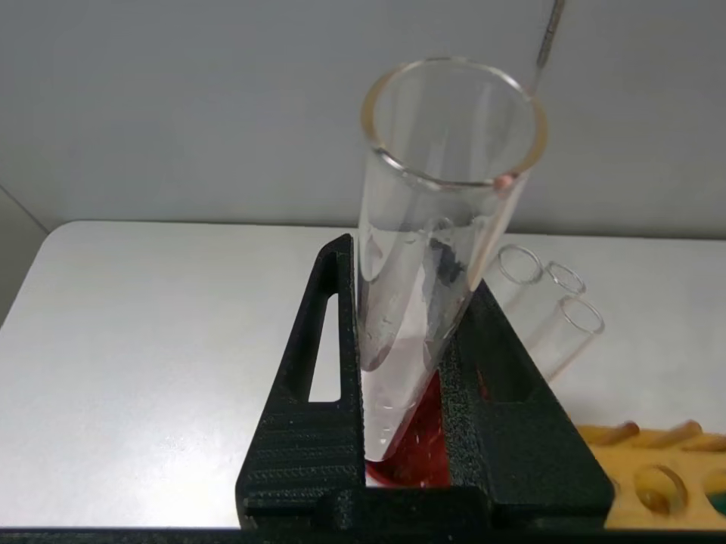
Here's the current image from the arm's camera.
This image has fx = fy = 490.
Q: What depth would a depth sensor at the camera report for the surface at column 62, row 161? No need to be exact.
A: 15 inches
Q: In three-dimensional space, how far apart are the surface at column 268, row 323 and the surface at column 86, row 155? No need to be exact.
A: 8 inches
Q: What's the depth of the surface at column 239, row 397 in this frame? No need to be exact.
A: 14 inches
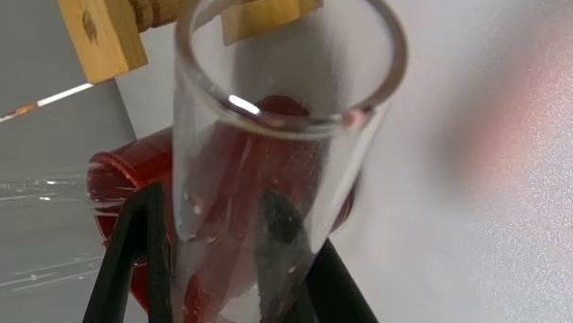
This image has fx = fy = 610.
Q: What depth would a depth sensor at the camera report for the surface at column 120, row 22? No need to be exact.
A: 8 inches
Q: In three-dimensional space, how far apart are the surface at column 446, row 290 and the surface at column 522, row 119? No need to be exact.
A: 3 inches
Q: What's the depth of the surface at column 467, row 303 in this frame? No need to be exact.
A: 10 inches
